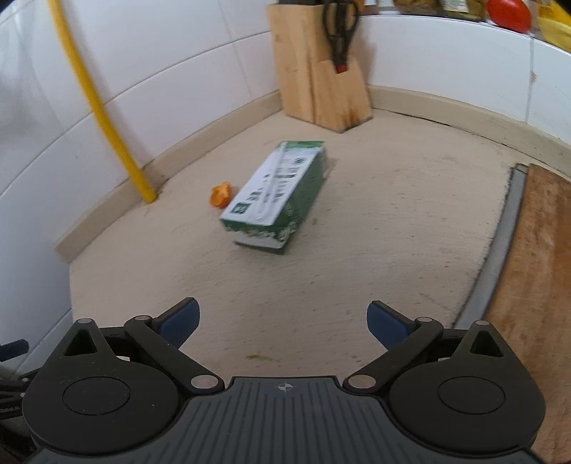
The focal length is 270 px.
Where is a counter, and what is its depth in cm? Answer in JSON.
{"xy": [320, 285], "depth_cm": 20.0}
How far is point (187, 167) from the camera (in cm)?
41.8
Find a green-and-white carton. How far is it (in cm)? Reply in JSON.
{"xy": [277, 198], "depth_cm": 22.1}
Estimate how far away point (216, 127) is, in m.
0.427
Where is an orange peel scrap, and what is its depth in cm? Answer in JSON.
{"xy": [221, 195], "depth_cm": 29.7}
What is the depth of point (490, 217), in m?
0.195
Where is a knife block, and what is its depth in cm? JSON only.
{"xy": [313, 82], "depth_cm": 33.4}
